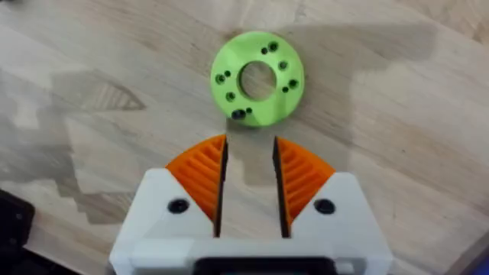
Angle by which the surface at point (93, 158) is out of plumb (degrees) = 90 degrees
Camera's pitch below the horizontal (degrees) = 73 degrees
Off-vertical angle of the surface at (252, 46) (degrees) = 87 degrees
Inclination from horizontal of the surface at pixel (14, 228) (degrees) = 9 degrees
